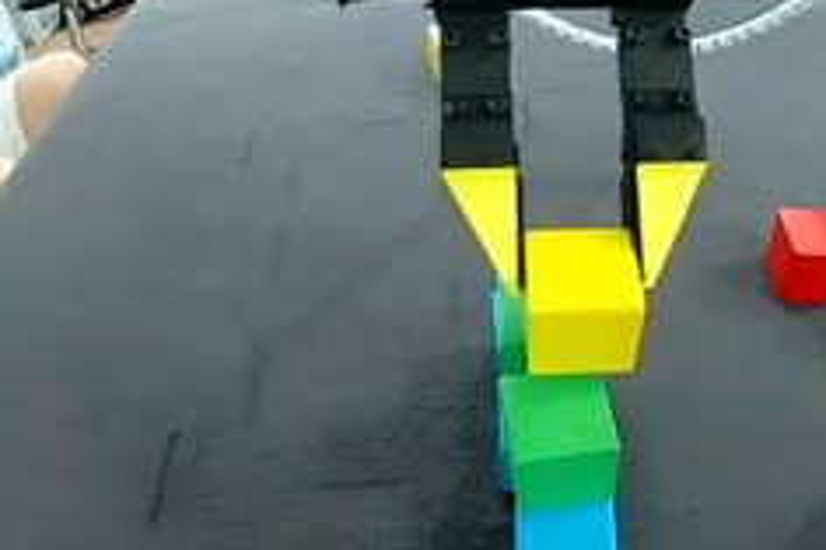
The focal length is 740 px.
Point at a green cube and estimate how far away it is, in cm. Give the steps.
Location: (561, 429)
Edges: (509, 443), (617, 443)
Span in pixels = 617 - 509 = 108 px
Physical span ≈ 3.0 cm
Depth = focal length * physical span / span in pixels = 740 * 3.0 / 108 = 20.6 cm
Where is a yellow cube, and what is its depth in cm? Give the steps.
Location: (582, 275)
Edges: (586, 229), (586, 373)
Span in pixels = 373 - 229 = 144 px
Physical span ≈ 4.0 cm
Depth = focal length * physical span / span in pixels = 740 * 4.0 / 144 = 20.6 cm
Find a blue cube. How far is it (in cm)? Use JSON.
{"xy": [568, 544], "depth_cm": 21.1}
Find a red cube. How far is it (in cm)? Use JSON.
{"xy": [810, 253], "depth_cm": 28.8}
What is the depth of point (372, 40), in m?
0.49
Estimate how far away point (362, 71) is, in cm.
46.0
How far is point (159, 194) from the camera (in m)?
0.39
